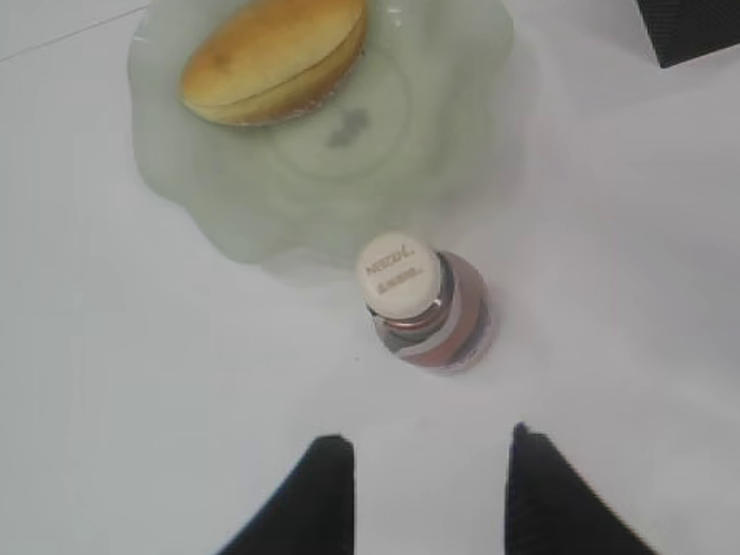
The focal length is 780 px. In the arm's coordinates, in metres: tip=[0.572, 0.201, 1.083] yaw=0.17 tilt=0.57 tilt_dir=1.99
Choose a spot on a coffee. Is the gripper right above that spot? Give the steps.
Coffee: at (426, 307)
Where the gripper would land: (512, 445)
Offset right in the picture ≈ -0.025 m
Offset up in the picture ≈ 0.055 m
Picture right, in the arm's axes = (cos(yaw), sin(yaw)) = (cos(0.17), sin(0.17)) = (0.986, 0.169)
Picture up, in the arm's axes = (-sin(yaw), cos(yaw)) = (-0.169, 0.986)
Move = offset right × picture right + offset up × picture up = -0.025 × (0.986, 0.169) + 0.055 × (-0.169, 0.986) = (-0.034, 0.050) m
Target = tip + move = (0.572, 0.201) + (-0.034, 0.050) = (0.538, 0.251) m
Distance to move = √((-0.034)² + 0.050²) = 0.060 m
Lined up (within 0.02 m)? 0.060 ≥ 0.02, so no
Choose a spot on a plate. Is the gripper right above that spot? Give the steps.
Plate: at (225, 168)
Where the gripper would land: (512, 445)
Offset right in the picture ≈ -0.166 m
Offset up in the picture ≈ 0.161 m
Picture right, in the arm's axes = (cos(yaw), sin(yaw)) = (cos(0.17), sin(0.17)) = (0.986, 0.169)
Picture up, in the arm's axes = (-sin(yaw), cos(yaw)) = (-0.169, 0.986)
Move = offset right × picture right + offset up × picture up = -0.166 × (0.986, 0.169) + 0.161 × (-0.169, 0.986) = (-0.191, 0.131) m
Target = tip + move = (0.572, 0.201) + (-0.191, 0.131) = (0.381, 0.332) m
Distance to move = √((-0.191)² + 0.131²) = 0.232 m
Lined up (within 0.02 m)? 0.232 ≥ 0.02, so no
